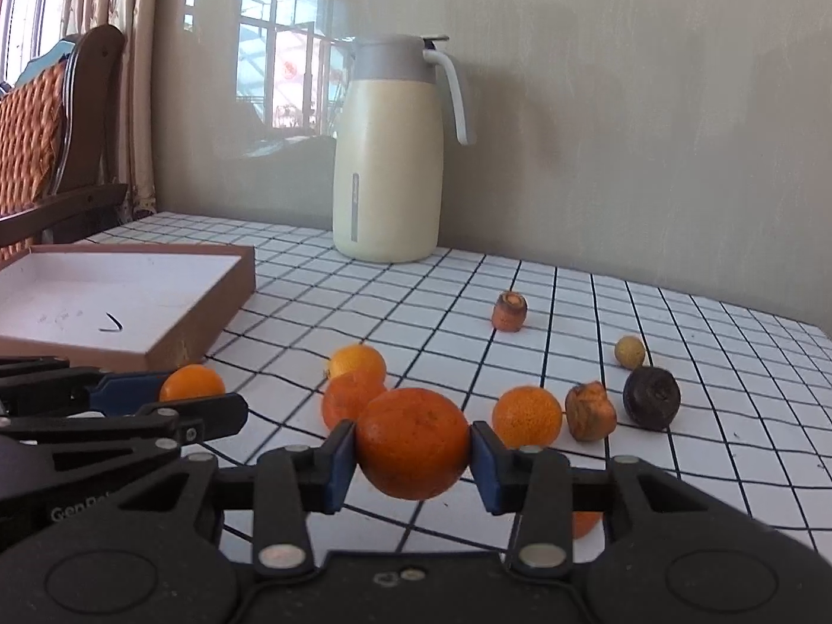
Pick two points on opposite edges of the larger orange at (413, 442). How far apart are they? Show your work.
Physical span ~ 3.3 cm
Opposite edges: (413, 388), (413, 499)
Span in pixels = 499 - 388 = 111 px
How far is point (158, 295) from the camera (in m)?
0.388
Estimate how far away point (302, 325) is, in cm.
36.5
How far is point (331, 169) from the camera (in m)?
0.637
